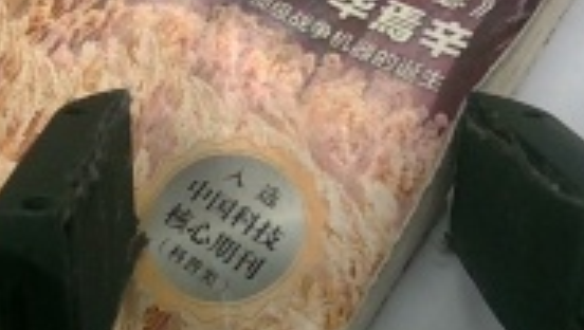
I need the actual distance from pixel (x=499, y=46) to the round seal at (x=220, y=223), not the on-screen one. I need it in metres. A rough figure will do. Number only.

0.05

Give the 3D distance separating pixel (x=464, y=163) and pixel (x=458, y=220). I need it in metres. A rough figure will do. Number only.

0.01

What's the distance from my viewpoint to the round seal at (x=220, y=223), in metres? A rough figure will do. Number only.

0.10

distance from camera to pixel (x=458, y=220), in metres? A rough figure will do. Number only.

0.10

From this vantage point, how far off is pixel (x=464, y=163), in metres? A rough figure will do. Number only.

0.09

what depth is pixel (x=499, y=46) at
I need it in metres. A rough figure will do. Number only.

0.11

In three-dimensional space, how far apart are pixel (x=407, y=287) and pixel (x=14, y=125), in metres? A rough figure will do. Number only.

0.07

